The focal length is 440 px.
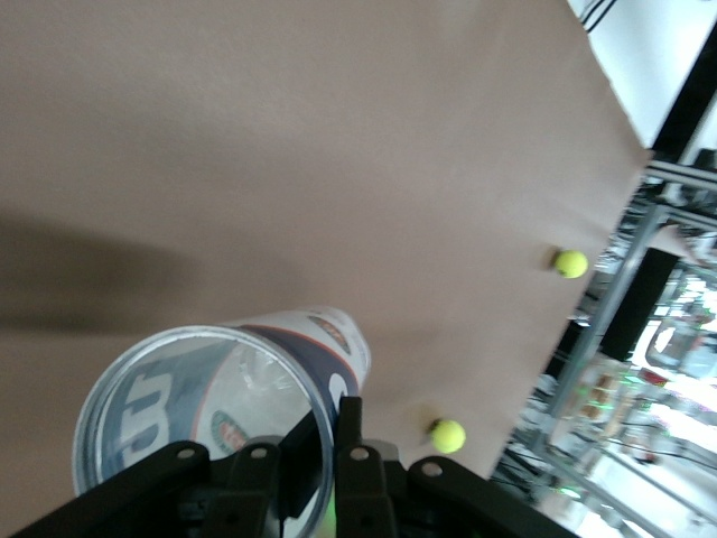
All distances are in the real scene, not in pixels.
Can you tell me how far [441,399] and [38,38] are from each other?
33.34 inches

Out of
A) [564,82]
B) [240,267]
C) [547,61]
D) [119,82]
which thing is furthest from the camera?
[564,82]

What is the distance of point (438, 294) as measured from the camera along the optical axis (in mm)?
712

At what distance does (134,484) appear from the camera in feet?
0.34

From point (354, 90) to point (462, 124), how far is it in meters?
0.20

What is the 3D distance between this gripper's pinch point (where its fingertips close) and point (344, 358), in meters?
0.04

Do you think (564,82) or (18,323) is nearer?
(18,323)

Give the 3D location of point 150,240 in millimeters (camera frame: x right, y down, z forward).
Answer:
(-167, -26, 342)

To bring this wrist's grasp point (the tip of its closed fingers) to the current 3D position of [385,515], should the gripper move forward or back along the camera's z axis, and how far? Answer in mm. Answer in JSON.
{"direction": "back", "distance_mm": 75}

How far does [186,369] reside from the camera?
0.19 m

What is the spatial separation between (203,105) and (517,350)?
1022 millimetres

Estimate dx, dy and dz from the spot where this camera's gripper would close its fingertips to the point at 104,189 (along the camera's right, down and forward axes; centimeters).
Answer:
(-17.1, -12.1, 14.0)

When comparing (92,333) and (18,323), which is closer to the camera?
(18,323)

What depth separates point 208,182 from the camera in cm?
35.7

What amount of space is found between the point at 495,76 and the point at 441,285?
31.5cm

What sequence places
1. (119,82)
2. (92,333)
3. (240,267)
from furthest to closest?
(240,267)
(92,333)
(119,82)

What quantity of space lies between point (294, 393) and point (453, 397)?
2.623ft

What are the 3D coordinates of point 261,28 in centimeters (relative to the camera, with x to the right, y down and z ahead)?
(-7.8, -19.1, 33.5)

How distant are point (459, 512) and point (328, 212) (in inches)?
15.42

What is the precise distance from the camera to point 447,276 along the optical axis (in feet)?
2.32

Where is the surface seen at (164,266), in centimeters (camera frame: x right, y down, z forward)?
(-16.4, -0.6, 36.0)

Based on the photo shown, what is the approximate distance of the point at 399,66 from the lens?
1.478 feet

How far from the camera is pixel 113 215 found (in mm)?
315

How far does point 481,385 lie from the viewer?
3.426 feet

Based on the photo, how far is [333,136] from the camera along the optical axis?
42.8 centimetres

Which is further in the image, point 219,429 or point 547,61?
point 547,61

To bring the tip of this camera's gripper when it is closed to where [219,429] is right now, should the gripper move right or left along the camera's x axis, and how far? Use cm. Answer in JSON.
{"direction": "left", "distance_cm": 5.6}
